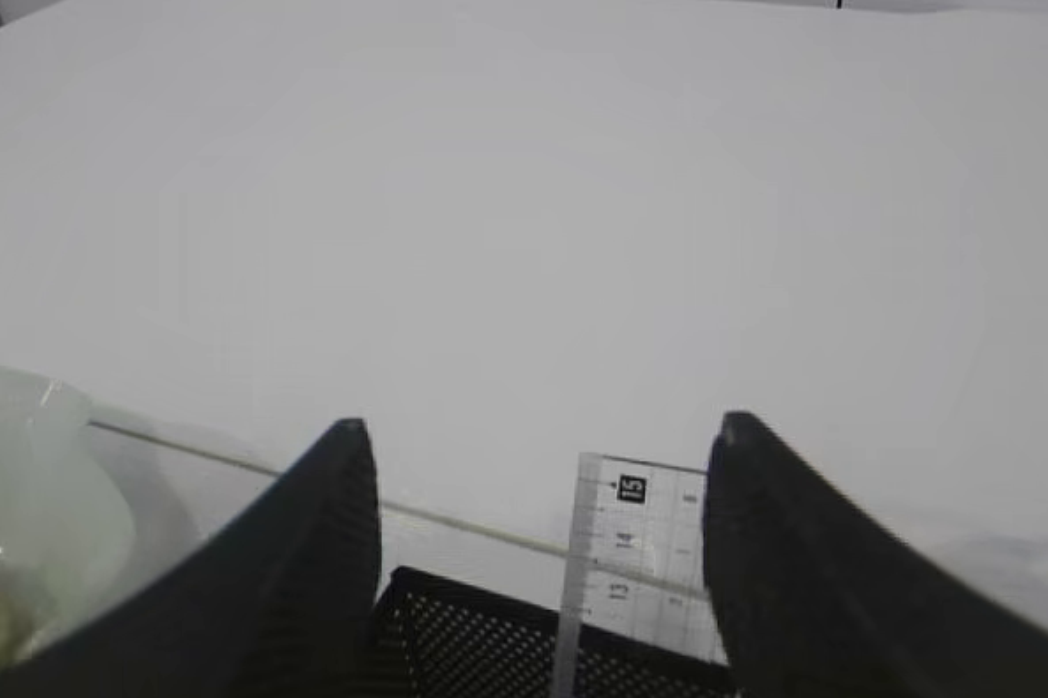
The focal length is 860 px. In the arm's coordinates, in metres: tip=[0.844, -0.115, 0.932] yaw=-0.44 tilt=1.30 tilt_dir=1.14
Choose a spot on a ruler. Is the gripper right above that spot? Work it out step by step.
Ruler: pixel (633, 557)
Where the gripper would land: (551, 665)
Gap right in the picture ~ 0.016 m
Gap up in the picture ~ 0.010 m
Picture right, in the arm's axes = (cos(yaw), sin(yaw)) = (cos(-0.44), sin(-0.44)) = (0.905, -0.426)
Picture up, in the arm's axes = (-sin(yaw), cos(yaw)) = (0.426, 0.905)
Move = gap right * picture right + gap up * picture up = 0.016 * (0.905, -0.426) + 0.010 * (0.426, 0.905) = (0.019, 0.002) m
Goal = tip + move = (0.844, -0.115) + (0.019, 0.002) = (0.863, -0.113) m
Distance to move = sqrt(0.019**2 + 0.002**2) = 0.019 m
Lined up (within 0.02 m)? 0.019 < 0.02, so yes
